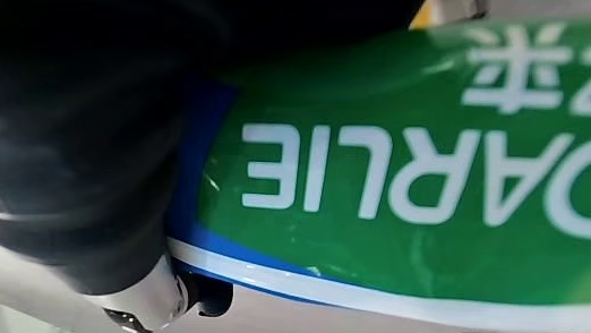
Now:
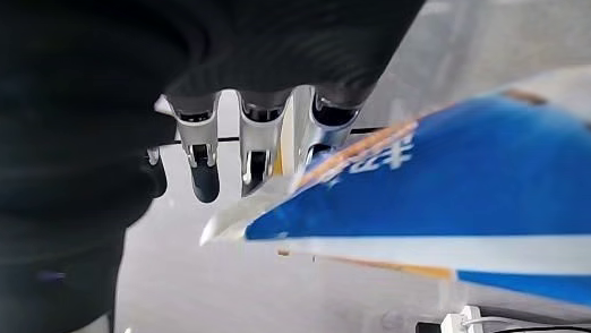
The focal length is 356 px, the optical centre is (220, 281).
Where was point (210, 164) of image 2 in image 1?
moved
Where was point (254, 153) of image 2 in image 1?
moved
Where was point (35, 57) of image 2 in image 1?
on the gripper
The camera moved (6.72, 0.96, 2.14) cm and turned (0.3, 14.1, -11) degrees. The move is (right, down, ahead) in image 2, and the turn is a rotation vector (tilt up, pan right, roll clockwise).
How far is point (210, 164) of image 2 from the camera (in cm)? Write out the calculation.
Match in image 1: it moved, so can't triangulate
Depth ≈ 21.4 cm
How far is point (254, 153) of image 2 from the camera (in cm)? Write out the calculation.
Match in image 1: it moved, so can't triangulate
Depth ≈ 18.4 cm
